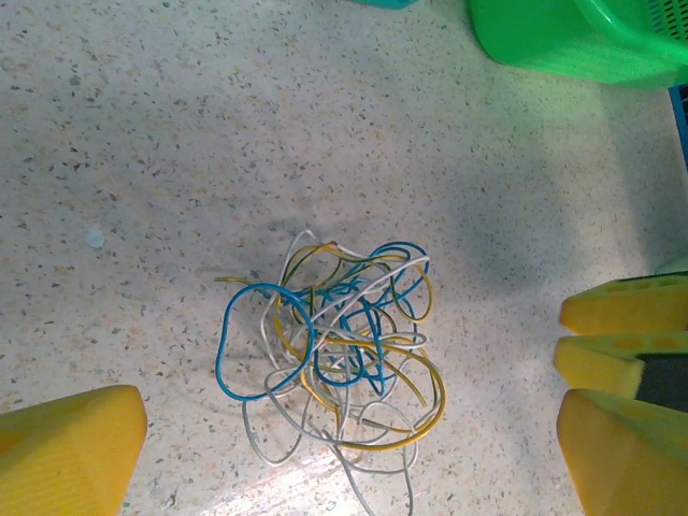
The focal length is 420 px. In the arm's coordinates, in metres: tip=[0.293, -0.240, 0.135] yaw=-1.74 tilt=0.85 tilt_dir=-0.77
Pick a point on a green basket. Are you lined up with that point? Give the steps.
Green basket: pixel (613, 42)
Where the gripper would land if it went straight down: (208, 373)
Error right in the image: about 0.211 m
Error up in the image: about 0.200 m
Image right, in the arm's axes = (cos(yaw), sin(yaw)) = (cos(-1.74), sin(-1.74)) = (-0.168, -0.986)
Image up, in the arm's axes = (-sin(yaw), cos(yaw)) = (0.986, -0.168)
Move = error right * image right + error up * image up = 0.211 * (-0.168, -0.986) + 0.200 * (0.986, -0.168) = (0.162, -0.242) m
Target = tip + move = (0.293, -0.240) + (0.162, -0.242) = (0.455, -0.482) m
Distance to move = sqrt(0.162^2 + (-0.242)^2) = 0.291 m
Lined up (within 0.02 m)? 0.291 >= 0.02, so no
